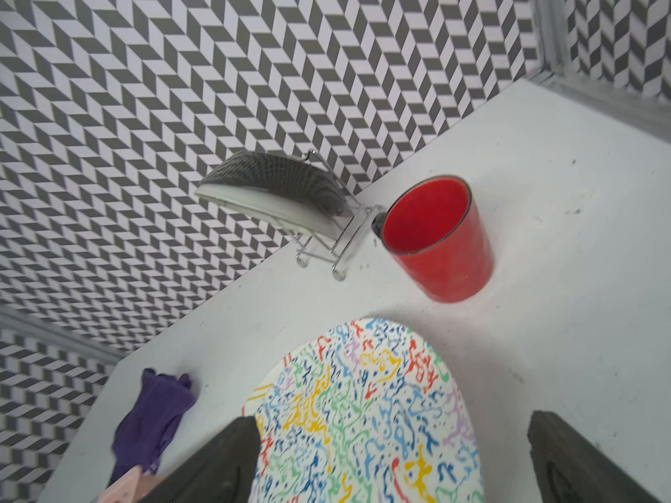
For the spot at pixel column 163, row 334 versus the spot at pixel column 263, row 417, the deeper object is the spot at pixel column 163, row 334.
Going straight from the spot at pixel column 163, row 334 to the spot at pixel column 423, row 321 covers 64.5 cm.
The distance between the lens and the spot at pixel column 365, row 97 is 44.0 cm.
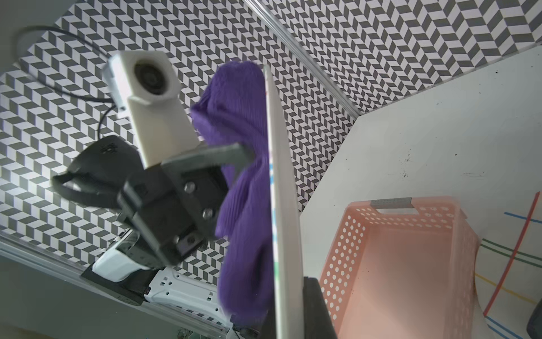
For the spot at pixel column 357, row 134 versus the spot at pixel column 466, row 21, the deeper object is the spot at pixel column 357, row 134.
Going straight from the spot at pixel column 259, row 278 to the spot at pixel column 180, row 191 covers 9.0 cm.
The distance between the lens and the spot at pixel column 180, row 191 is 13.9 cm.
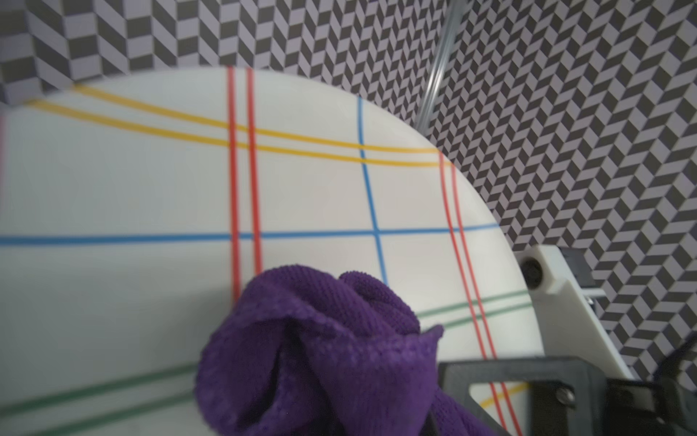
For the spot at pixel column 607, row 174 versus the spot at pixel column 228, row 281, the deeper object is the spot at pixel column 607, row 174.
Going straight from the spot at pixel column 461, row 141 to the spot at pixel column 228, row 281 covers 68.3 cm.
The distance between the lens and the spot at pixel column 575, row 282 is 15.1 cm.
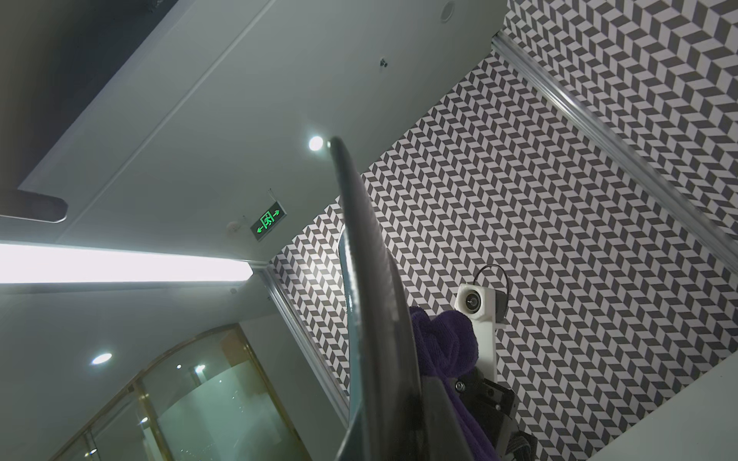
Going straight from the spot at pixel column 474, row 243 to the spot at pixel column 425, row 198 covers 18.4 cm.
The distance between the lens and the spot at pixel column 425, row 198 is 76.2 cm.
